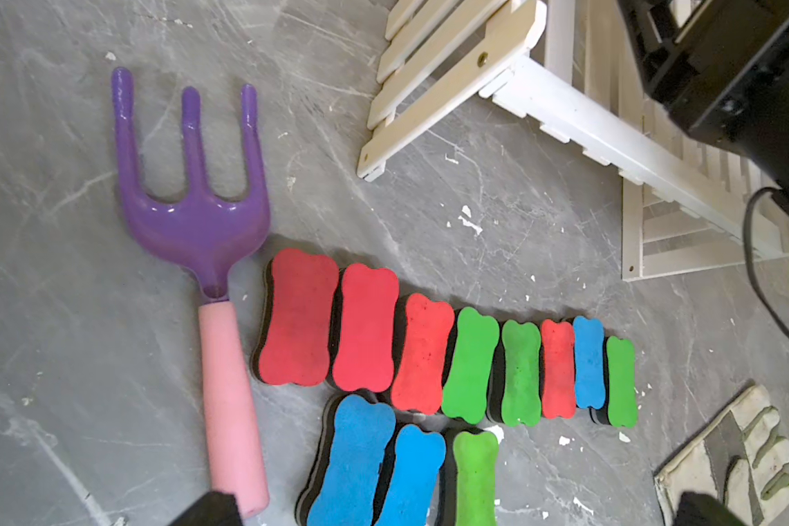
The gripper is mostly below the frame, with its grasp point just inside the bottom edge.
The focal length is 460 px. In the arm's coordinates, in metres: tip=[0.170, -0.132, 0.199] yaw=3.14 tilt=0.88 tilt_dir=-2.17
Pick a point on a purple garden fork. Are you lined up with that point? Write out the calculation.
Purple garden fork: at (205, 230)
Going straight down, the gripper lands at: (254, 429)
Error right in the picture: about -0.032 m
Error up in the picture: about 0.097 m
Picture right, in the arm's axes = (cos(yaw), sin(yaw)) = (cos(3.14), sin(3.14)) = (-1.000, 0.002)
Picture up, in the arm's axes = (-sin(yaw), cos(yaw)) = (-0.002, -1.000)
Move = error right * picture right + error up * picture up = -0.032 * (-1.000, 0.002) + 0.097 * (-0.002, -1.000) = (0.032, -0.097) m
Target = tip + move = (0.170, -0.132) + (0.032, -0.097) = (0.202, -0.229) m
Length of the move = sqrt(0.032^2 + (-0.097)^2) = 0.102 m
Lined up (within 0.02 m)? 0.102 >= 0.02, so no
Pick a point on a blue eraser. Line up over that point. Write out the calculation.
Blue eraser: at (421, 449)
Going straight down, the gripper lands at: (254, 429)
Error right in the picture: about 0.102 m
Error up in the picture: about -0.019 m
Picture right, in the arm's axes = (cos(yaw), sin(yaw)) = (cos(3.14), sin(3.14)) = (-1.000, 0.002)
Picture up, in the arm's axes = (-sin(yaw), cos(yaw)) = (-0.002, -1.000)
Move = error right * picture right + error up * picture up = 0.102 * (-1.000, 0.002) + (-0.019) * (-0.002, -1.000) = (-0.102, 0.019) m
Target = tip + move = (0.170, -0.132) + (-0.102, 0.019) = (0.068, -0.113) m
Length of the move = sqrt((-0.102)^2 + 0.019^2) = 0.104 m
Lined up before the move (within 0.02 m)? 0.104 >= 0.02, so no
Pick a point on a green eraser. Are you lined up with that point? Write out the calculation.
Green eraser: at (476, 328)
Going straight down, the gripper lands at: (254, 429)
Error right in the picture: about 0.147 m
Error up in the picture: about 0.054 m
Picture right, in the arm's axes = (cos(yaw), sin(yaw)) = (cos(3.14), sin(3.14)) = (-1.000, 0.002)
Picture up, in the arm's axes = (-sin(yaw), cos(yaw)) = (-0.002, -1.000)
Move = error right * picture right + error up * picture up = 0.147 * (-1.000, 0.002) + 0.054 * (-0.002, -1.000) = (-0.147, -0.054) m
Target = tip + move = (0.170, -0.132) + (-0.147, -0.054) = (0.023, -0.186) m
Length of the move = sqrt((-0.147)^2 + (-0.054)^2) = 0.157 m
Lined up (within 0.02 m)? 0.157 >= 0.02, so no
